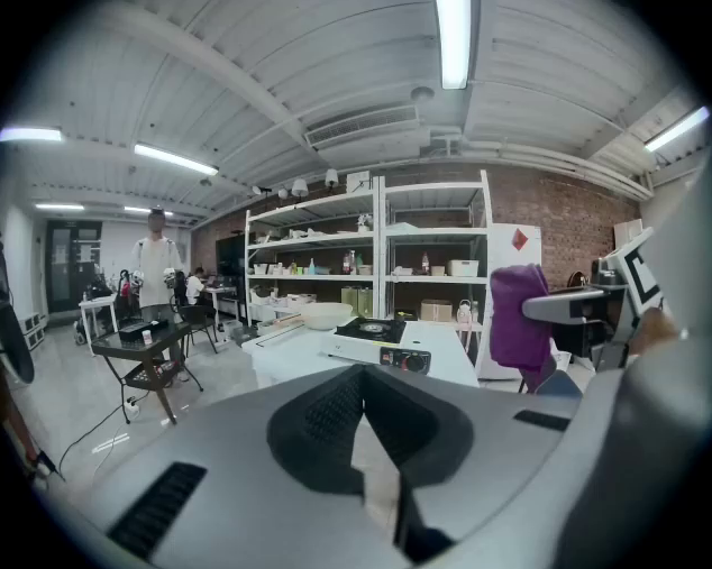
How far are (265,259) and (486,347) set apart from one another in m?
3.268

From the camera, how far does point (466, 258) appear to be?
1830 millimetres

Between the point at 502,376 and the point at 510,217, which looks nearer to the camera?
the point at 502,376

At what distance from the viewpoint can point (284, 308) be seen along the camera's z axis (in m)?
2.006

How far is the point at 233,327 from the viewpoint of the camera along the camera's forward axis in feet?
7.797

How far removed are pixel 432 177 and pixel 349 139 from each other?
1165 mm

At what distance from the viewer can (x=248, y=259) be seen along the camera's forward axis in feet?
7.605

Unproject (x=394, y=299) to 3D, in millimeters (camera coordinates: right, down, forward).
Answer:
(504, 191, 2175)

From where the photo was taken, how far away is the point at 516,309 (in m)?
0.164

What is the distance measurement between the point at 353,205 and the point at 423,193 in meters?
0.834

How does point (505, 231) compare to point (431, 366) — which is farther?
point (505, 231)

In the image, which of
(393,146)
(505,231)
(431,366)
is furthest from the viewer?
(393,146)

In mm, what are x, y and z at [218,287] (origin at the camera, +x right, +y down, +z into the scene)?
(-2824, 69, 2954)

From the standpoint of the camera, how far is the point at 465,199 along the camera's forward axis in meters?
1.539

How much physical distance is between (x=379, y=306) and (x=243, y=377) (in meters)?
1.643

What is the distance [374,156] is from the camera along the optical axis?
1.914 meters

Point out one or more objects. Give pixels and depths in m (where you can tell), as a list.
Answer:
- cloth (519, 317)
- stove (382, 341): 0.485 m

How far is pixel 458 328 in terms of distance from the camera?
135.4 cm
